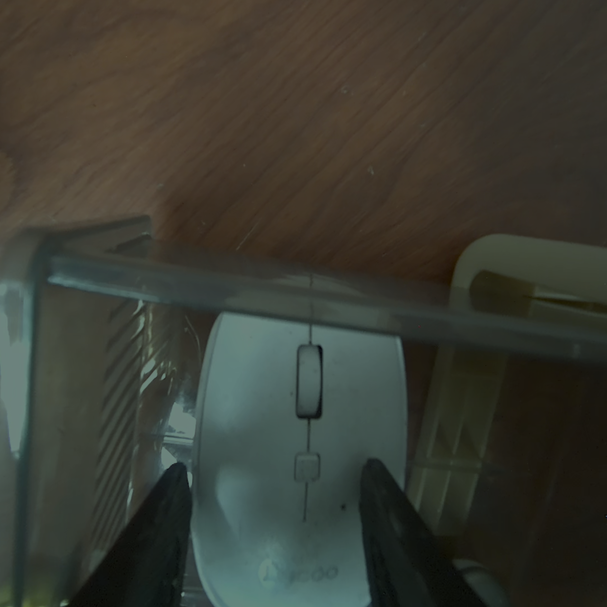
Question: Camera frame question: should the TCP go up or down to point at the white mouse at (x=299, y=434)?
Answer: up

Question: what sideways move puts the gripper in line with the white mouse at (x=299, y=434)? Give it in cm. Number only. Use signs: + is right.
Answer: +0.4

